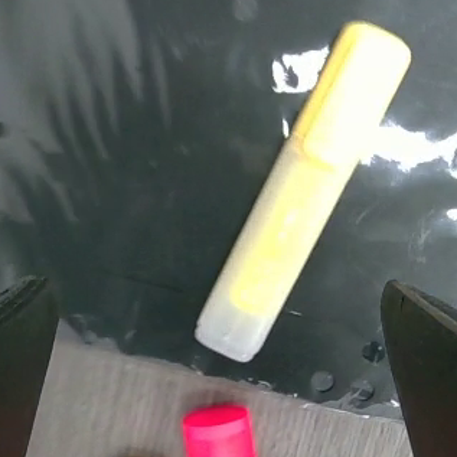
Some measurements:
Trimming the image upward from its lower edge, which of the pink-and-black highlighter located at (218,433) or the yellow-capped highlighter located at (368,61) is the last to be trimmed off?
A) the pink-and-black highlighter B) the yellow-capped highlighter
B)
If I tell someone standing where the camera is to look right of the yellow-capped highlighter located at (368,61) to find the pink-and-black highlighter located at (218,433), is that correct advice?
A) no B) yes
A)
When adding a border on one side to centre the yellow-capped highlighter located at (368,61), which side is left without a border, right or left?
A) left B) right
A)
